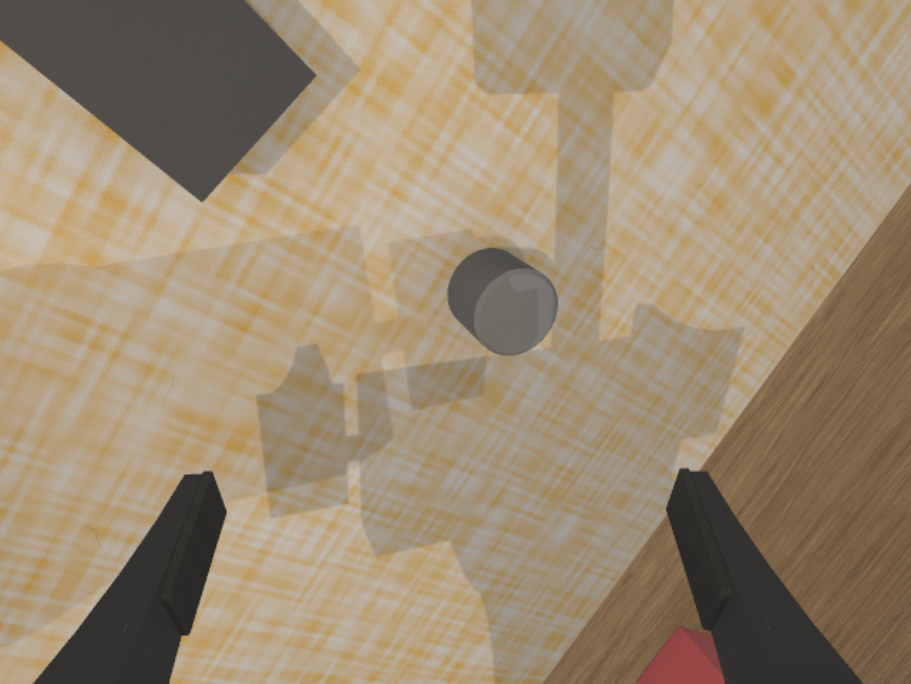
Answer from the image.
(1) Along the tool's pointing axis, how far past the tip is the cylinder at pixel (503, 301) in meters? No need to be exact. Tell me briefly.
Solution: About 0.07 m.
(2) In a straight line, how far is point (644, 315) from the fingertips in meters? No need to be exact. Tell me briefly.
Solution: Point (644, 315) is 0.15 m away.
(3) Tool tip moves 0.1 m along its heading. Still short of point (318, 318) afterwards?
Solution: No
(4) How far must I translate sideways so my jaws align with point (673, 376) in meters? No need to be exact. Tell me briefly.
Solution: 0.10 m right.
